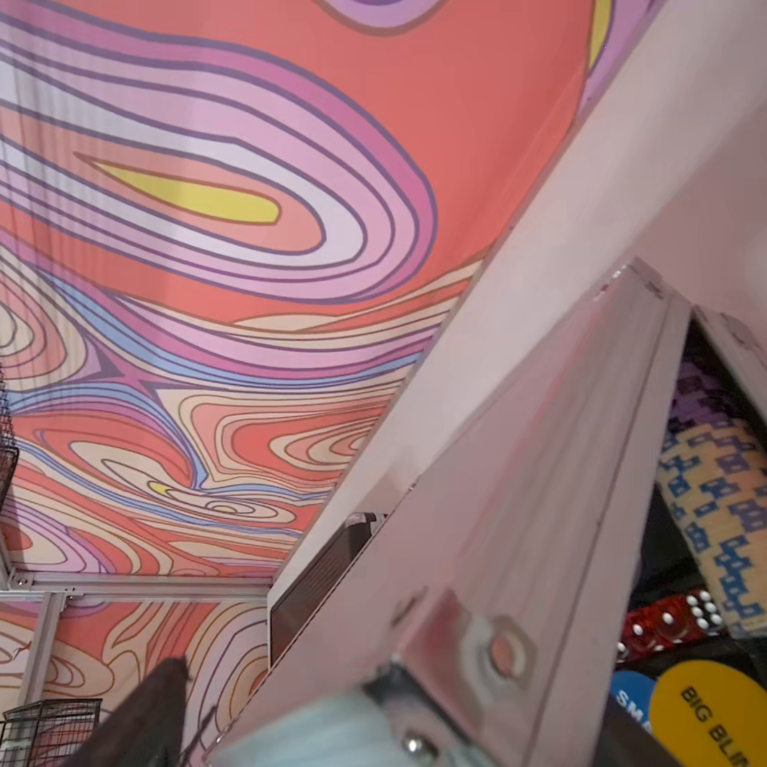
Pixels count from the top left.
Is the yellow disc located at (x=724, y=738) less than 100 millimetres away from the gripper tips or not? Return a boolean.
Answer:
false
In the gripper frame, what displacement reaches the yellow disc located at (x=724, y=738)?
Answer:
right by 147 millimetres, down by 109 millimetres, forward by 56 millimetres
